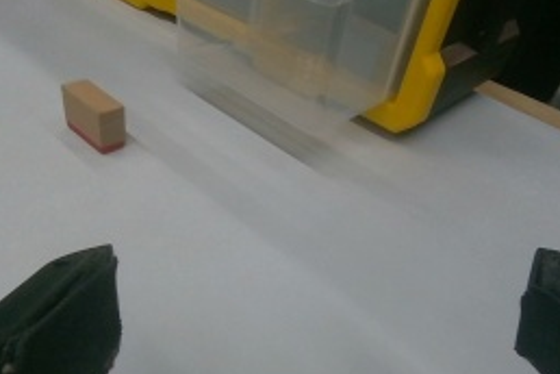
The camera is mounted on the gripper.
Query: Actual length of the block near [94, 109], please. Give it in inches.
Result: 1.5 inches
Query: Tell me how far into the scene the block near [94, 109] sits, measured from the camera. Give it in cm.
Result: 23.0 centimetres
